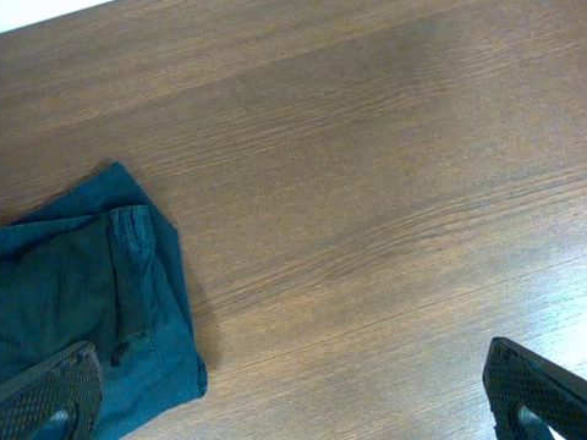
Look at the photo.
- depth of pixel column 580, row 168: 471 millimetres
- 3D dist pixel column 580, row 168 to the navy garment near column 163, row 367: 526 millimetres
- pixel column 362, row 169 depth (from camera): 472 millimetres
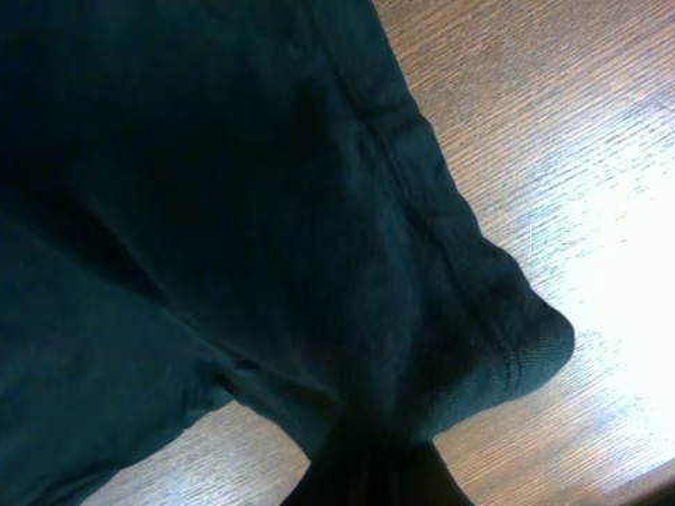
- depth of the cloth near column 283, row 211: 191 millimetres
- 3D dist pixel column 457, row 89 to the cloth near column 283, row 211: 91 millimetres
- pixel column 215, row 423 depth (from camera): 245 millimetres
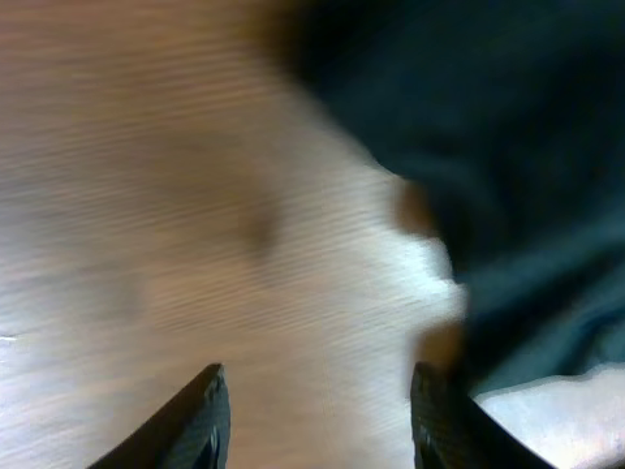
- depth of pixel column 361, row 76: 91 millimetres
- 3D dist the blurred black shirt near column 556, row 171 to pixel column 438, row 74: 53 millimetres
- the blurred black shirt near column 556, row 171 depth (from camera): 122 millimetres
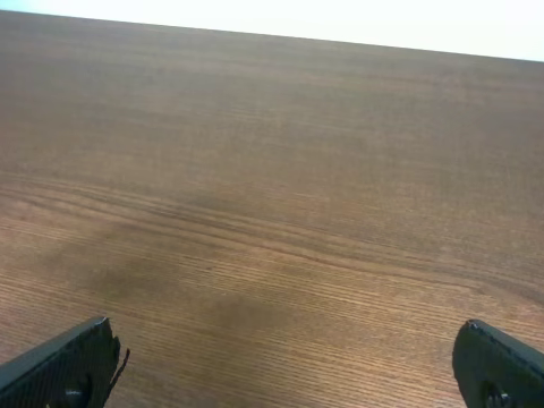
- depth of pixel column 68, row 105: 438 millimetres
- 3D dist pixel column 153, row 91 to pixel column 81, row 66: 135 millimetres
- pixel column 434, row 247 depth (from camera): 282 millimetres
